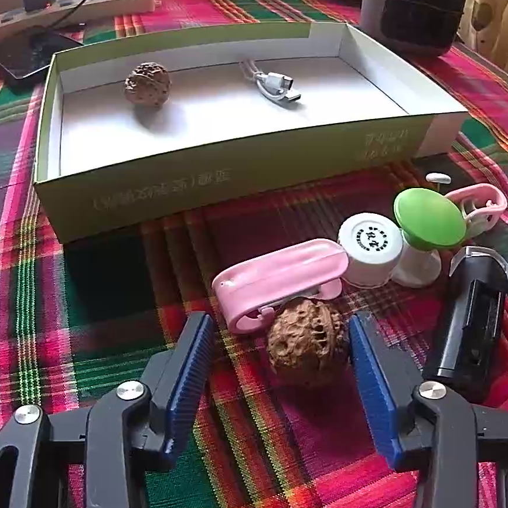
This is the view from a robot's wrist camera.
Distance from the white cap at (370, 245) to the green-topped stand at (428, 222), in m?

0.026 meters.

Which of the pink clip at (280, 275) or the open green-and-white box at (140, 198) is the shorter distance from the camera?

The pink clip.

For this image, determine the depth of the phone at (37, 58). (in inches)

9.5 inches.

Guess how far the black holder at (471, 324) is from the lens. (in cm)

11.9 centimeters.

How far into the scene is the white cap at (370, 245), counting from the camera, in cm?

14.0 centimeters.

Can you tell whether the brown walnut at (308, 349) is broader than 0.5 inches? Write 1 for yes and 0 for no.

1

